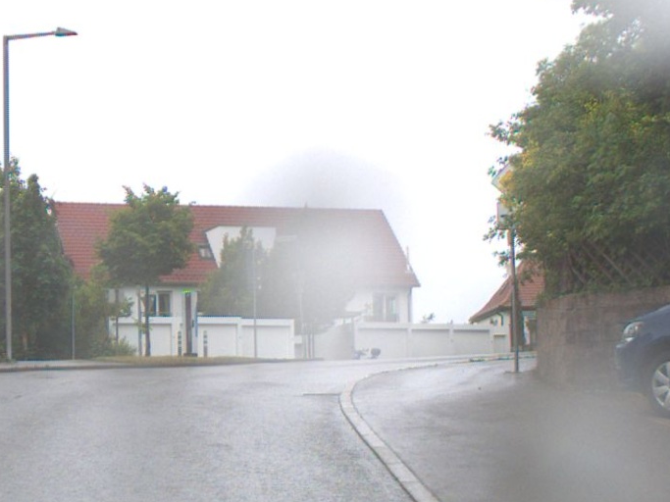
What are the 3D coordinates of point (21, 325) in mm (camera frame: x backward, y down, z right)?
(-62922, 2846, -12641)

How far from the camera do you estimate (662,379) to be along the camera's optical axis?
15.7 metres

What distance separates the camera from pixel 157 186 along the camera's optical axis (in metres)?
44.0

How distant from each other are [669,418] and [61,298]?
47985mm

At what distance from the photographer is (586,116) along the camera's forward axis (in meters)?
21.3

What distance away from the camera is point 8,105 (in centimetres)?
4011

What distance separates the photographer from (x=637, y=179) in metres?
18.5

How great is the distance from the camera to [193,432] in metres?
14.7

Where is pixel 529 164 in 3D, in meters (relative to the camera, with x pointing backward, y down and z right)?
(-22.97, -1.17, 2.70)

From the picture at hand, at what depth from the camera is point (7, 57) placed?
40.3 meters

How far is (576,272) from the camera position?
19.3m

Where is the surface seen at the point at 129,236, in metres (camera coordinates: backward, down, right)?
(-42.94, -0.38, -5.58)

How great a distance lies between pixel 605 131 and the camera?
2018cm
